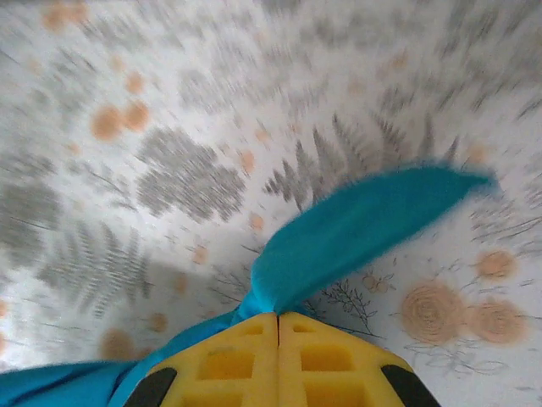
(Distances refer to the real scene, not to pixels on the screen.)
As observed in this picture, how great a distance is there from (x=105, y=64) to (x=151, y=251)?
8.79 inches

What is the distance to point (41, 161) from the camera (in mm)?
390

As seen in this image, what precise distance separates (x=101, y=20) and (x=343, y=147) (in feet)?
1.081

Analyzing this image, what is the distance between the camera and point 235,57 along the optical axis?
320 mm

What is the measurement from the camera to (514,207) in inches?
9.11

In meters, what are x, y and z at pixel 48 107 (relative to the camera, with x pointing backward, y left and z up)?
(-0.397, 0.273, 0.116)

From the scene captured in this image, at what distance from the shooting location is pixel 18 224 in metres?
0.390

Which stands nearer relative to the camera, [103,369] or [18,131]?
[103,369]

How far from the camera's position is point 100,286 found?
0.340m

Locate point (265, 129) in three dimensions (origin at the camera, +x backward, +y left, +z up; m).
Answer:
(-0.301, 0.007, 0.067)

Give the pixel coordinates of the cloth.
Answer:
(356, 231)

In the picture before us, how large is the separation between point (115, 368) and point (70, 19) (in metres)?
0.404

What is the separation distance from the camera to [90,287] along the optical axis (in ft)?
1.129

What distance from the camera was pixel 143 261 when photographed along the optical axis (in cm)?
32.6

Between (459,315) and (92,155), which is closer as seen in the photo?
(459,315)

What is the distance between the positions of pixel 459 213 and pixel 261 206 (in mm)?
157

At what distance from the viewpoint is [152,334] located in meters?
0.313

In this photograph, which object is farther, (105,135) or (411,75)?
(105,135)
